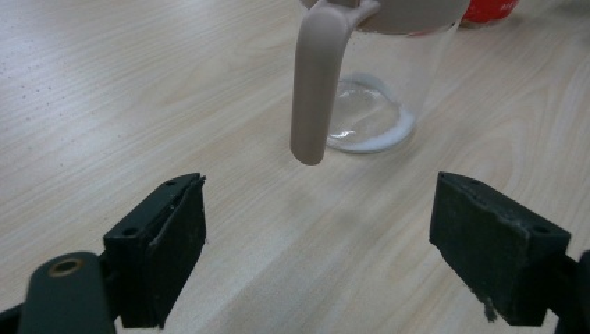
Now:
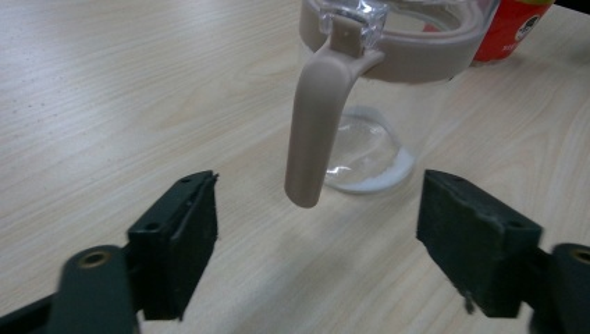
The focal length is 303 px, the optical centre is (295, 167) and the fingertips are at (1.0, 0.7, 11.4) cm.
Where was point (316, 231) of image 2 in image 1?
[323, 189]
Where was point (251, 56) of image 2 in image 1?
[249, 31]
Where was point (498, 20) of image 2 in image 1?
out of view
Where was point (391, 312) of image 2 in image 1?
[400, 256]
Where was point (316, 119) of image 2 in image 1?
[317, 72]
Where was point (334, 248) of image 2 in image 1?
[341, 204]
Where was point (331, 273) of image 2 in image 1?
[339, 226]
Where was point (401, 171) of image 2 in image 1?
[402, 130]
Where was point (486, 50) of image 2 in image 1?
[483, 10]
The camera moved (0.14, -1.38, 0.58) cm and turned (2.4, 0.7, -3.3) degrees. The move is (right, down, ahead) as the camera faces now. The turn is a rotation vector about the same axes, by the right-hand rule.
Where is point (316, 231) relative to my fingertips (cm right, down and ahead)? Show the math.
Same point in image 1: (323, 189)
Lens distortion: small
Corrected for the turn = (323, 189) rotated by (-2.4, -0.7, 3.3) degrees = (318, 203)
Disparity in y = 203 - 231 = -28 px
Pixels from centre = 203 - 167 = 36 px
Depth = (focal length * move down - pixels from centre * move ahead) / disparity = (303 * (-1.38) - 36 * 0.58) / (-28) = (-418.14 - 20.88) / (-28) = -439.02 / (-28) = 15.7 cm
Right of the camera = (x - centre x) * depth / focal length = (316 - 295) * 15.7 / 303 = 1.1 cm
Down from the camera = (y - centre y) * depth / focal length = (231 - 167) * 15.7 / 303 = 3.3 cm
Offset = (right, down, depth) - fingertips = (1.1, 3.3, 15.7) - (1.0, 0.7, 11.4) = (0.1, 2.6, 4.3) cm
Between the fingers? no
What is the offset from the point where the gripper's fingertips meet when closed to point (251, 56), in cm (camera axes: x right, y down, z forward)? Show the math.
Same point in image 1: (249, 31)
Lens distortion: small
Corrected for the turn = (249, 31) rotated by (-2.4, -0.7, 3.3) degrees = (253, 43)
Disparity in y = 43 - 56 = -13 px
Pixels from centre = 43 - 167 = -124 px
Depth = (focal length * move down - pixels from centre * move ahead) / disparity = (303 * (-1.38) - (-124) * 0.58) / (-13) = (-418.14 - (-71.92)) / (-13) = -346.22 / (-13) = 26.6 cm
Right of the camera = (x - centre x) * depth / focal length = (251 - 295) * 26.6 / 303 = -3.9 cm
Down from the camera = (y - centre y) * depth / focal length = (56 - 167) * 26.6 / 303 = -9.7 cm
Offset = (right, down, depth) - fingertips = (-3.9, -9.7, 26.6) - (1.0, 0.7, 11.4) = (-4.9, -10.4, 15.2) cm
Between the fingers? no
